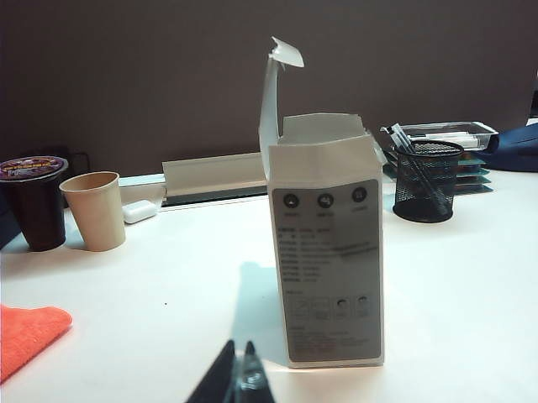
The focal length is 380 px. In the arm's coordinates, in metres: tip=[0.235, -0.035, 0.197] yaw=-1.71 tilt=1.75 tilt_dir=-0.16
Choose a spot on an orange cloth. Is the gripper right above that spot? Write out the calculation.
Orange cloth: at (29, 337)
Going straight down, the gripper lands: below the picture
Offset right in the picture: about -0.239 m
Offset up in the picture: about 0.218 m
Picture right, in the arm's axes = (cos(yaw), sin(yaw)) = (cos(-1.71), sin(-1.71)) = (-0.139, -0.990)
Picture up, in the arm's axes = (-sin(yaw), cos(yaw)) = (0.990, -0.139)
Move = offset right * picture right + offset up * picture up = -0.239 * (-0.139, -0.990) + 0.218 * (0.990, -0.139) = (0.249, 0.206) m
New position = tip + move = (0.235, -0.035) + (0.249, 0.206) = (0.484, 0.171) m
Length of the move = sqrt(0.249^2 + 0.206^2) = 0.323 m
Lined up (within 0.02 m)? 0.323 >= 0.02, so no
